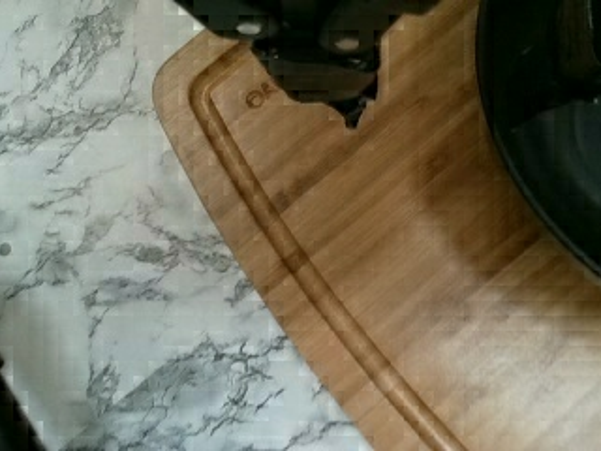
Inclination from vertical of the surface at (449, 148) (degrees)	88
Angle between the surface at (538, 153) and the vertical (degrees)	47
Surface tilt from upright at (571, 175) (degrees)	71
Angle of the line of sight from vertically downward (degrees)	15
